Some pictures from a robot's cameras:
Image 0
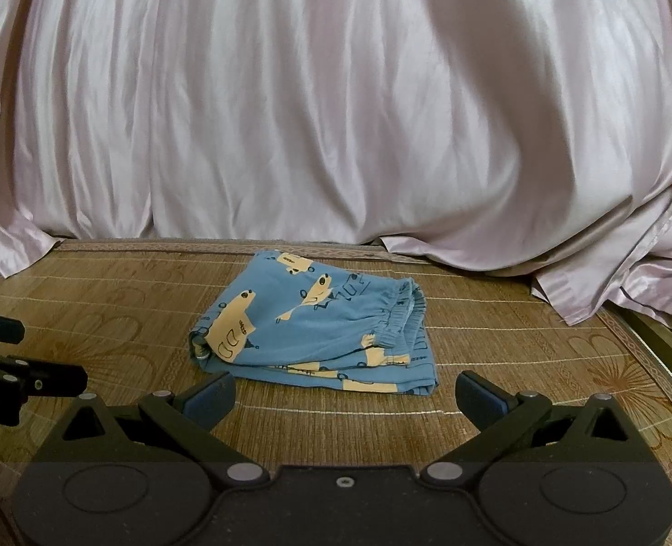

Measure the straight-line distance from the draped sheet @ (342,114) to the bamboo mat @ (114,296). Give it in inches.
about 17.5 inches

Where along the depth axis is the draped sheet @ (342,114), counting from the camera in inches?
about 20.1 inches

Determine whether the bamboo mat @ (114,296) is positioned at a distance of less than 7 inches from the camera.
no

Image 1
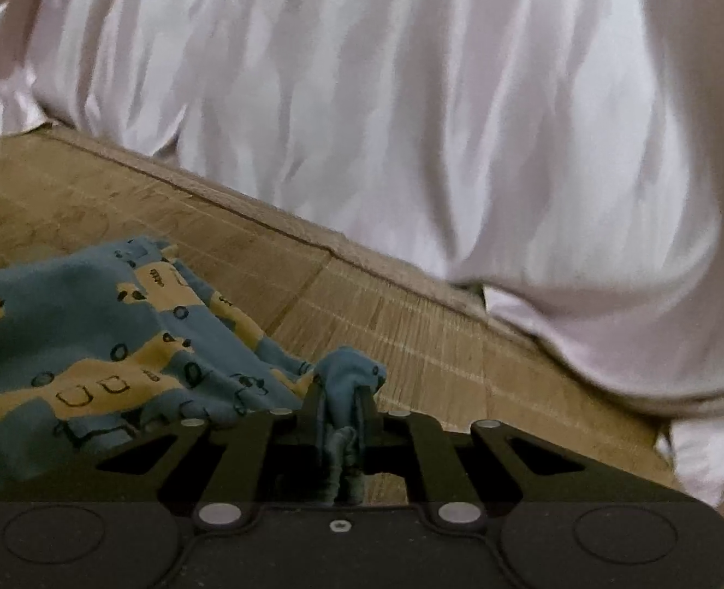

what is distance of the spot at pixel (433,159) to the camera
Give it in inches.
about 17.0 inches

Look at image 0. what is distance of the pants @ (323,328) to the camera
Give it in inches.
about 13.3 inches

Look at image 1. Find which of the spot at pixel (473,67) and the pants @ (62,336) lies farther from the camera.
the spot at pixel (473,67)

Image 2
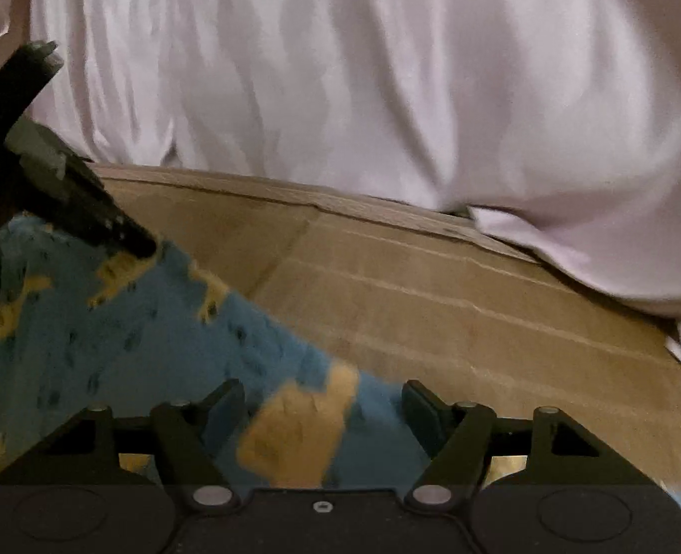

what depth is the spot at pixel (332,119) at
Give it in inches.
about 16.0 inches

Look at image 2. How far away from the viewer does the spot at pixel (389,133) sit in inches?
about 15.7 inches

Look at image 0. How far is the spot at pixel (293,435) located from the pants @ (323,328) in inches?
about 4.6 inches

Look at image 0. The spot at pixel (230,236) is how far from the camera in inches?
about 23.9 inches

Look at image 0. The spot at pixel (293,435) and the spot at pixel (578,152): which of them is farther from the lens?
the spot at pixel (578,152)

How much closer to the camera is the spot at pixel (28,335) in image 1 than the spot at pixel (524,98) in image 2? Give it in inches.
7.2 inches

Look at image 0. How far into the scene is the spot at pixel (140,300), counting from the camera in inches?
about 15.9 inches

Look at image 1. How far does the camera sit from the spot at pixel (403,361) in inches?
about 12.4 inches

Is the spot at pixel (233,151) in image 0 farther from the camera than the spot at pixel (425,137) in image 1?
yes

